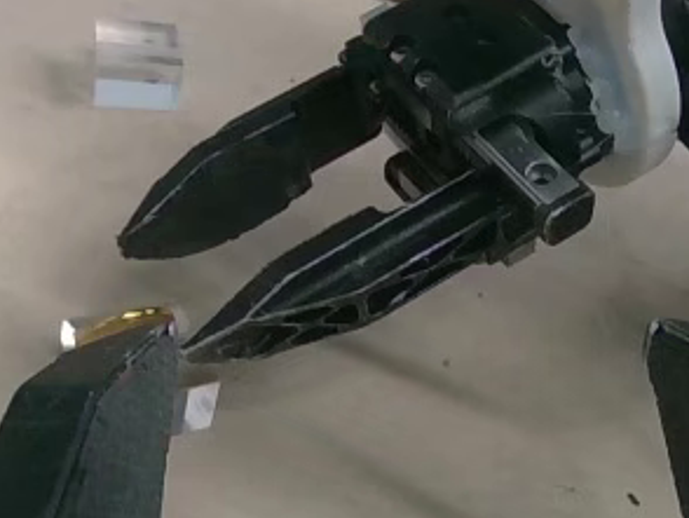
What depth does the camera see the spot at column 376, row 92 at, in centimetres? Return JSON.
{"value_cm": 22.3}
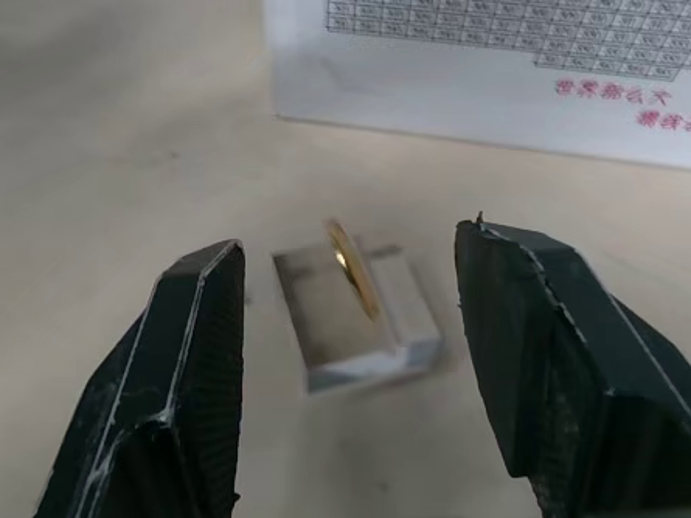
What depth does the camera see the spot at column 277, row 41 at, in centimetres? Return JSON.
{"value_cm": 15.9}
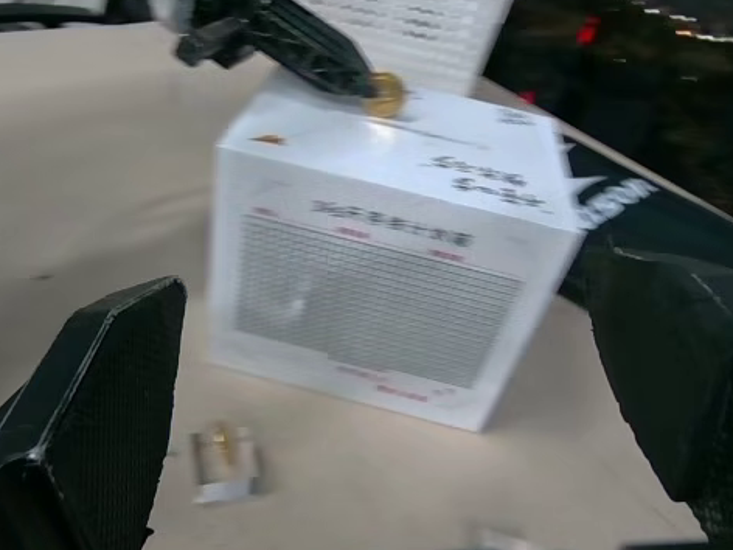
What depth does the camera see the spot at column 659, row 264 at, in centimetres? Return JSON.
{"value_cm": 8.5}
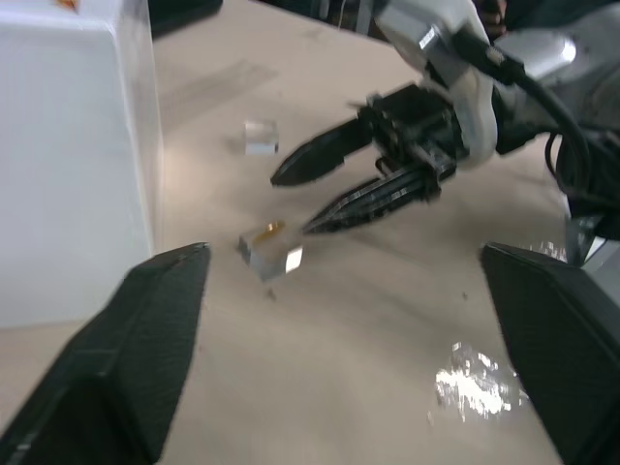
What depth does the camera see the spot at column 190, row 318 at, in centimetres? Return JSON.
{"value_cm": 8.5}
